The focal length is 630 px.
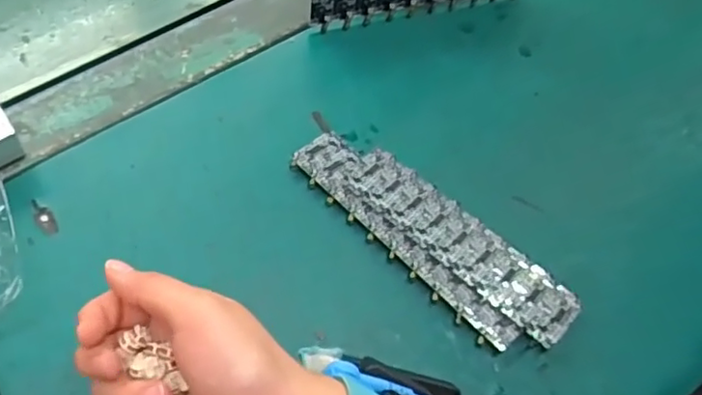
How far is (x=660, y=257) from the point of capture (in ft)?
1.348

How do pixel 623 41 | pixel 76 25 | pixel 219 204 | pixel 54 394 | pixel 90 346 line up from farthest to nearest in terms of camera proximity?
pixel 623 41
pixel 76 25
pixel 219 204
pixel 54 394
pixel 90 346

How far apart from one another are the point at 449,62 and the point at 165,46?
19.3 centimetres

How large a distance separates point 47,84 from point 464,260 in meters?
0.278

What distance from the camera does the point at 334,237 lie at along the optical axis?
1.208 feet

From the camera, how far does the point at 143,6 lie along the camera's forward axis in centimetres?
42.6

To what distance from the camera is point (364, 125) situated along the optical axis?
411 mm

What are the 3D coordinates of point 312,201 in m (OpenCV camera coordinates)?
(-0.025, 0.002, 0.375)

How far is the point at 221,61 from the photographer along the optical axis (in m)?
0.413

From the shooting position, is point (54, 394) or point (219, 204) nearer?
point (54, 394)

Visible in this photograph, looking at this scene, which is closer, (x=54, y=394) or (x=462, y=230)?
(x=54, y=394)

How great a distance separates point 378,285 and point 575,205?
0.130 meters

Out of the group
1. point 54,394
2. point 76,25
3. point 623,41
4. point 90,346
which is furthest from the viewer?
point 623,41

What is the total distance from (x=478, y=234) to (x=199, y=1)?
245 mm

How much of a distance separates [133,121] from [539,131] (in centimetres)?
25.1

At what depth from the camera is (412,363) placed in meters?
0.342

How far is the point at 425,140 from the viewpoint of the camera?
16.18 inches

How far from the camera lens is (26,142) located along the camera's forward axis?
0.357 m

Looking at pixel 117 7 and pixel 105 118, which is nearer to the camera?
pixel 105 118

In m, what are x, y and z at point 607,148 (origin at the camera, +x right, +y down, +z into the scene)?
(0.152, -0.030, 0.429)

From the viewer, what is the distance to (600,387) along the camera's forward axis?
1.178ft

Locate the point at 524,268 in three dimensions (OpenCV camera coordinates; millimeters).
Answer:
(91, 39, 372)

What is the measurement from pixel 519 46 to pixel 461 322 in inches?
8.05
